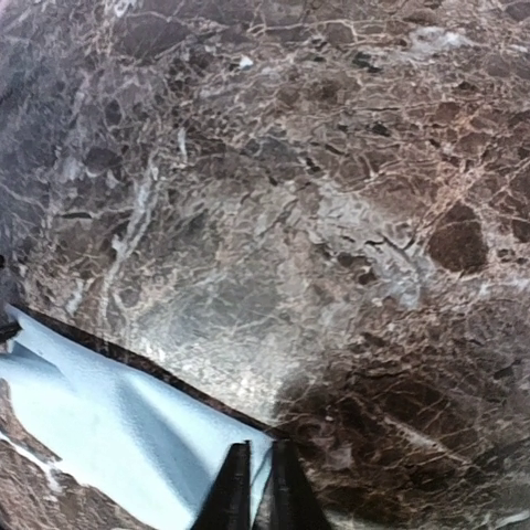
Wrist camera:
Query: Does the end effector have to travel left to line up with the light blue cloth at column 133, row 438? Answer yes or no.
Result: Yes
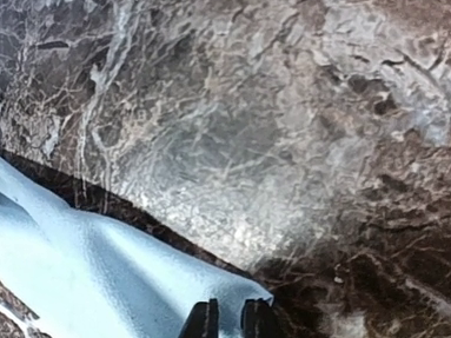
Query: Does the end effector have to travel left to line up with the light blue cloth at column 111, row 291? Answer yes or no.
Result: Yes
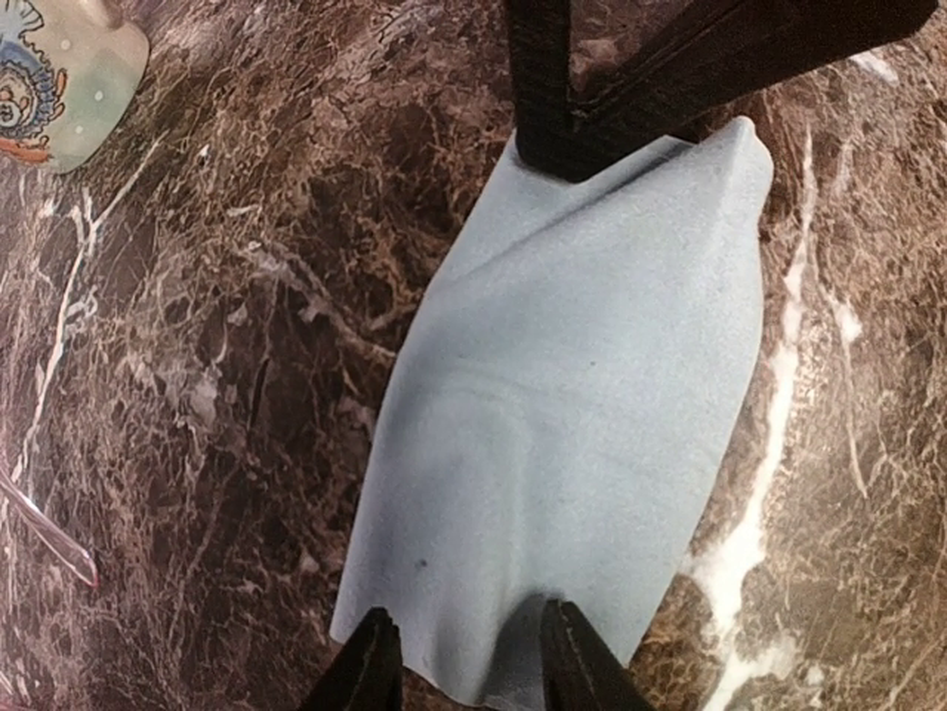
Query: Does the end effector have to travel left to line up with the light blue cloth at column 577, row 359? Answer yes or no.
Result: No
